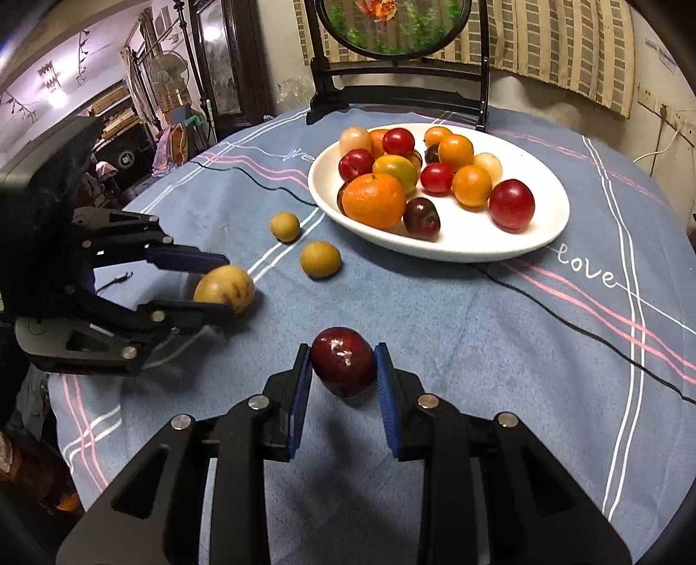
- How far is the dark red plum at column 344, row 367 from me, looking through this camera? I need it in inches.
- I'd estimate 4.1 inches.
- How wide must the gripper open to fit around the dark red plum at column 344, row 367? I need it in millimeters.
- It's about 31 millimeters across.
